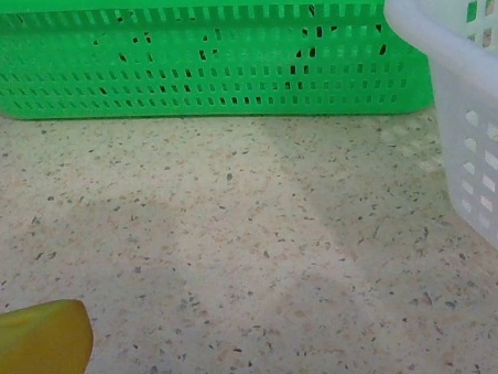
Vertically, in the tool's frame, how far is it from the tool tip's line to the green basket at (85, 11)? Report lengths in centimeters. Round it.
up: 5
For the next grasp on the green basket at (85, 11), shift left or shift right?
left
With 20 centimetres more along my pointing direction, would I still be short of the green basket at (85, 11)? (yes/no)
no
